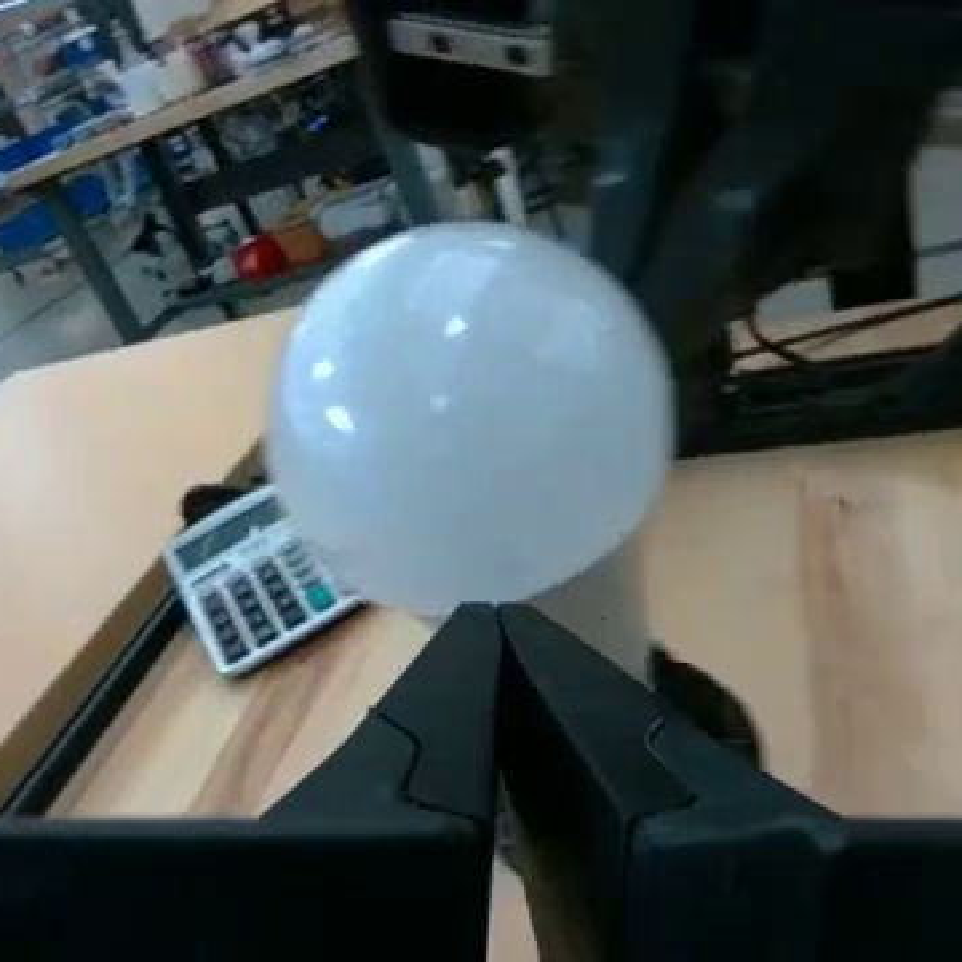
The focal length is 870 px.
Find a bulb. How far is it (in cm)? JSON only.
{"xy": [471, 442], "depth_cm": 11.6}
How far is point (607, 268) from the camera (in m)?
0.159
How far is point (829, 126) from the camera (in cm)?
15.4
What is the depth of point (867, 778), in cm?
36.1
